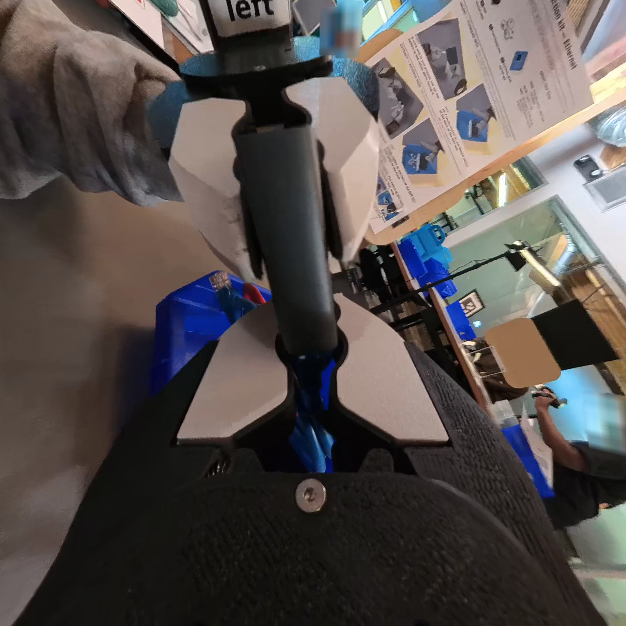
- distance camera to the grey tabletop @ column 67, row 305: 22.0 centimetres
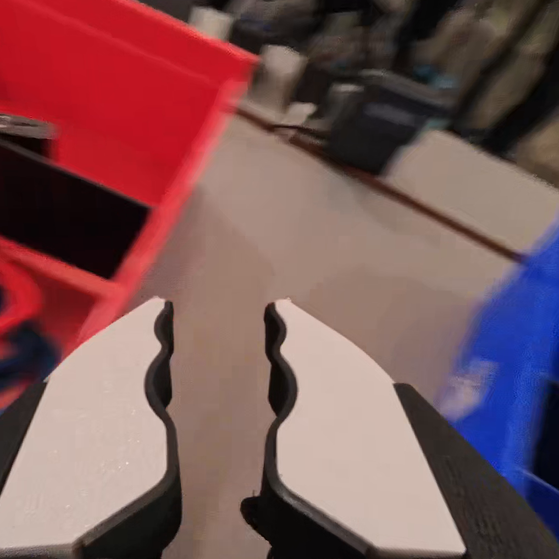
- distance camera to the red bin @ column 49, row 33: 31.8 centimetres
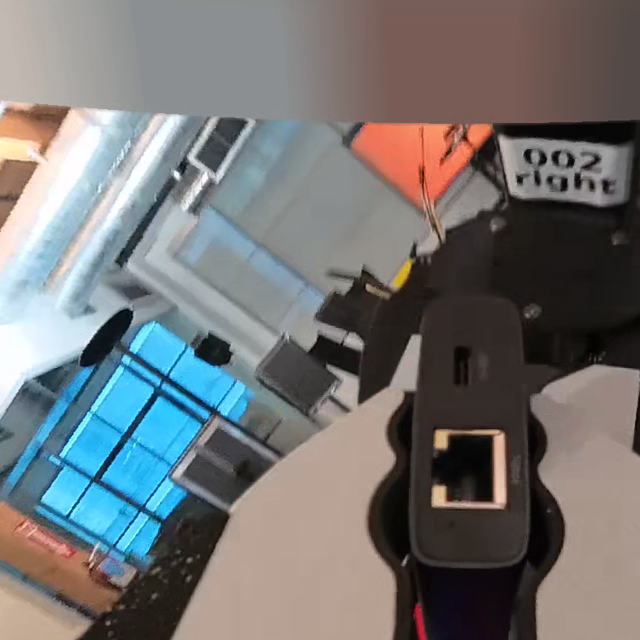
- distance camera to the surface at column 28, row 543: 362.3 centimetres
